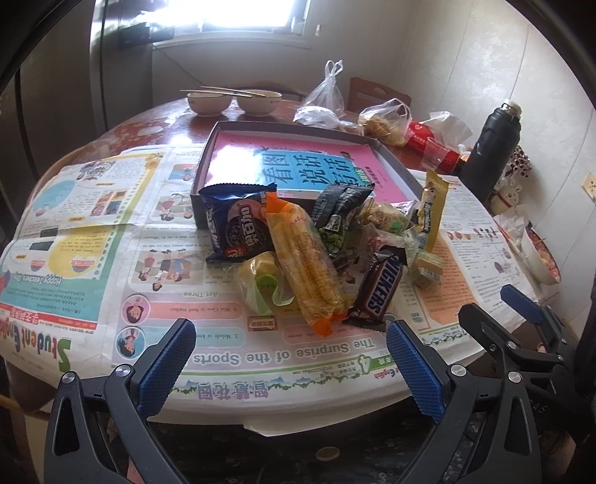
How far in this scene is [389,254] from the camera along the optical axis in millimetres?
164

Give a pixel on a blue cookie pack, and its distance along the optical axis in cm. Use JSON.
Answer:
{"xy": [238, 227], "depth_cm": 17.7}

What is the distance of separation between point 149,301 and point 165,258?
4.6 cm

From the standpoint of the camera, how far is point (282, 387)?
0.139m

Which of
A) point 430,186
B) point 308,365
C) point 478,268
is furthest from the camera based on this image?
point 478,268

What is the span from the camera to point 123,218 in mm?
206

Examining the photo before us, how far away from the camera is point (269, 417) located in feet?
0.424

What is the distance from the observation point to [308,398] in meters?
0.137

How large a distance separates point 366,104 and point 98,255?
55.87 inches

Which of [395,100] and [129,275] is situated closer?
[129,275]

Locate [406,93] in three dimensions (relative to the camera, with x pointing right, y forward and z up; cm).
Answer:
(72.7, 107.0, 103.7)

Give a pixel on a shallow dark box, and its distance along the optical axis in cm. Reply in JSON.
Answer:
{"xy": [395, 164], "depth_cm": 35.3}

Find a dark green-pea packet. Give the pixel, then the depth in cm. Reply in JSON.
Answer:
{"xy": [337, 216], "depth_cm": 18.5}

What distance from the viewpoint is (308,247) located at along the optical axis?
16.1 cm

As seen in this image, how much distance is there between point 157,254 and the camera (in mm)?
190

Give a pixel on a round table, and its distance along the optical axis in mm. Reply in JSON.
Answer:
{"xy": [157, 123], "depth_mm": 414}

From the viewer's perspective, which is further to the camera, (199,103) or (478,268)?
(199,103)

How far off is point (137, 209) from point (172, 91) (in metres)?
1.281

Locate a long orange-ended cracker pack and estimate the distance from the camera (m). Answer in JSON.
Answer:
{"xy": [304, 261], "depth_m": 0.157}

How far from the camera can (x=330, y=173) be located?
317 millimetres

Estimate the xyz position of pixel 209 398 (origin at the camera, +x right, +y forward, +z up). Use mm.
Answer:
(-56, 125, -96)

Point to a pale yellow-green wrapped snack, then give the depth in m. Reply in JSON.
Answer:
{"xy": [261, 283], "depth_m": 0.165}

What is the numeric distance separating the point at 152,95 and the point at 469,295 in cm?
160.1
